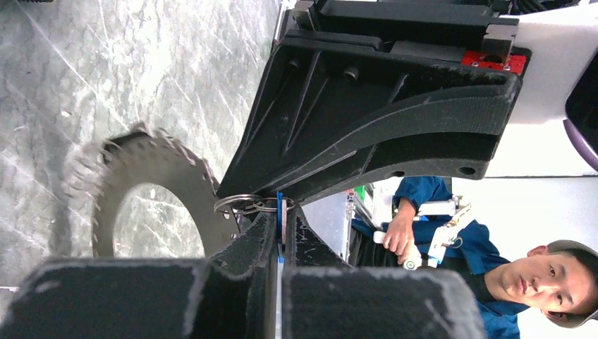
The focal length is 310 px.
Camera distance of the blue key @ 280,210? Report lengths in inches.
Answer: about 4.8 inches
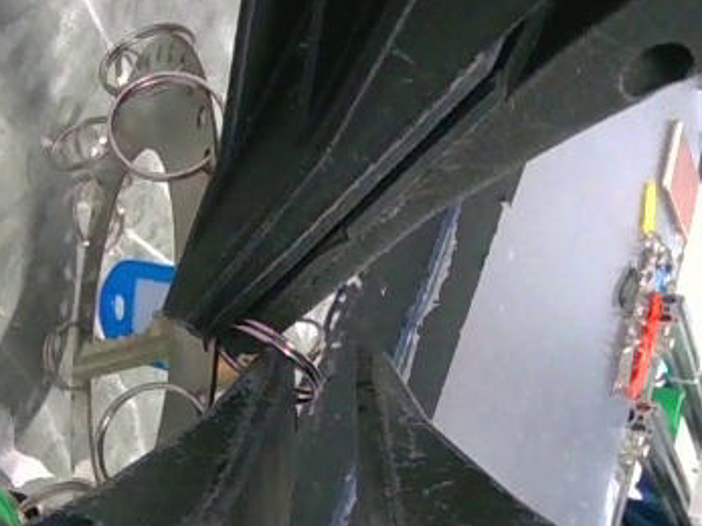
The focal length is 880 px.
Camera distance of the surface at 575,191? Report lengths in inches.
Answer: about 25.2 inches
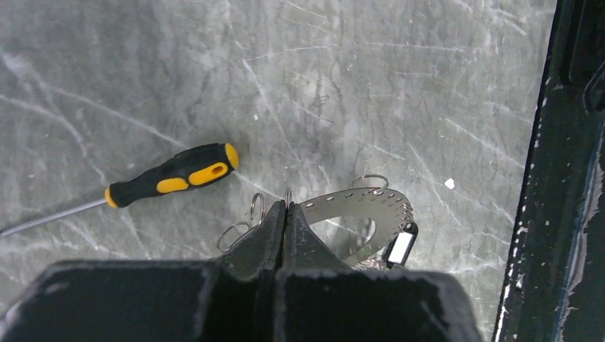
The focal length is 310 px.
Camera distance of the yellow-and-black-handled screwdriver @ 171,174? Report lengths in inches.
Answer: about 8.9 inches
